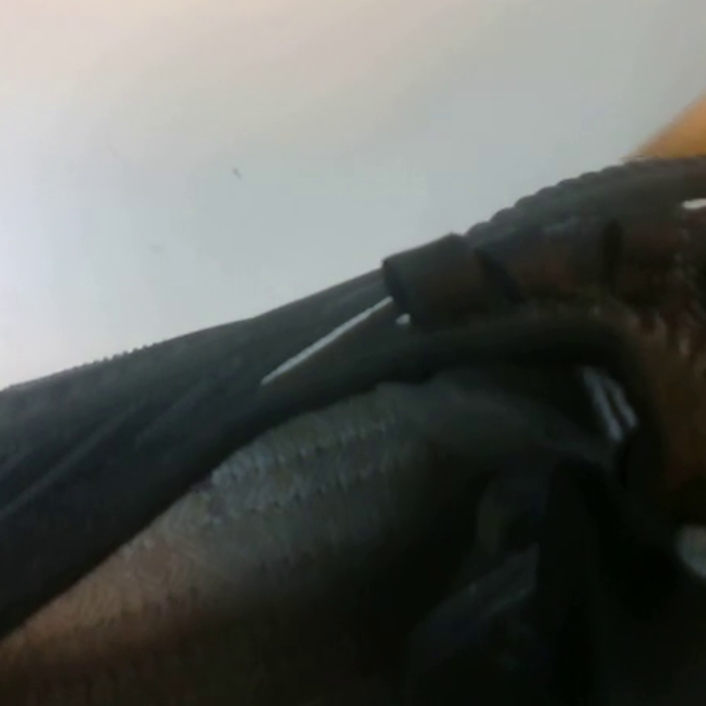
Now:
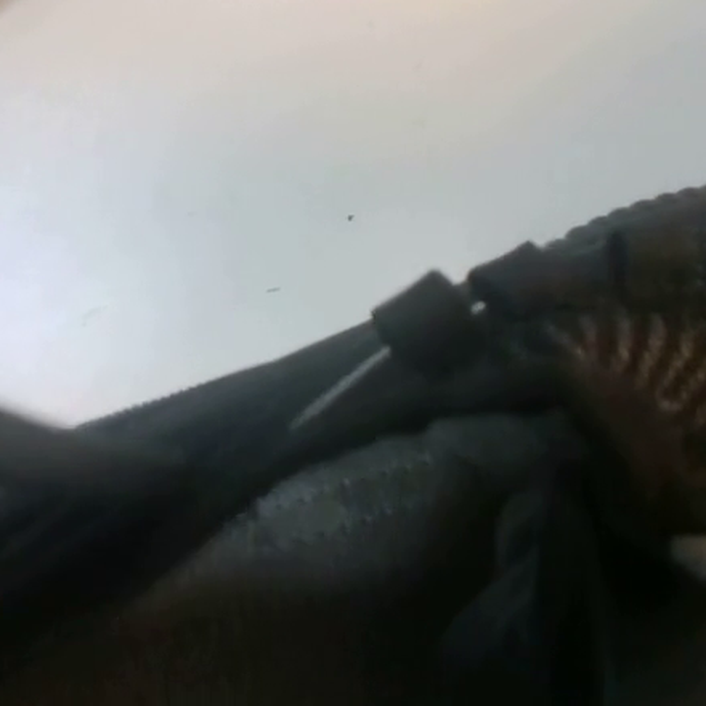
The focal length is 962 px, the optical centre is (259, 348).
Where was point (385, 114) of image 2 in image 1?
[275, 83]
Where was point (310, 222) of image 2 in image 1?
[199, 193]
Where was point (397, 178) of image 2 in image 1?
[287, 149]
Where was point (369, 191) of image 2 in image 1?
[259, 162]
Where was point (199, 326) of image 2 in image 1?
[85, 301]
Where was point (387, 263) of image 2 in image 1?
[277, 236]
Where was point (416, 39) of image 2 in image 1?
[306, 6]
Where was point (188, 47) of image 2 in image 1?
[71, 8]
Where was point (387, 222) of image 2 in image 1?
[277, 193]
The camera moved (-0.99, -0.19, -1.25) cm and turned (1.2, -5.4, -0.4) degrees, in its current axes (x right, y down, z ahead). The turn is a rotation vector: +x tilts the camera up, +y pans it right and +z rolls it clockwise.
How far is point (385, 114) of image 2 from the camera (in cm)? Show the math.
In image 1: (275, 83)
Lens distortion: small
With the camera's turn undone = (275, 83) rotated by (-1.2, 5.4, 0.4) degrees = (368, 103)
Disparity in x = 368 - 385 = -17 px
Pixels from centre = 368 - 259 = 109 px
Depth = (focal length × move right - pixels from centre × move ahead) / disparity = (962 × (-0.99) - 109 × (-1.25)) / (-17) = (-952.38 - (-136.25)) / (-17) = -816.13 / (-17) = 48.0 cm
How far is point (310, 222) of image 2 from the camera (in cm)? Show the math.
In image 1: (199, 193)
Lens distortion: small
With the camera's turn undone = (199, 193) rotated by (-1.2, 5.4, 0.4) degrees = (291, 214)
Disparity in x = 291 - 310 = -19 px
Pixels from centre = 291 - 259 = 32 px
Depth = (focal length × move right - pixels from centre × move ahead) / disparity = (962 × (-0.99) - 32 × (-1.25)) / (-19) = (-952.38 - (-40)) / (-19) = -912.38 / (-19) = 48.0 cm
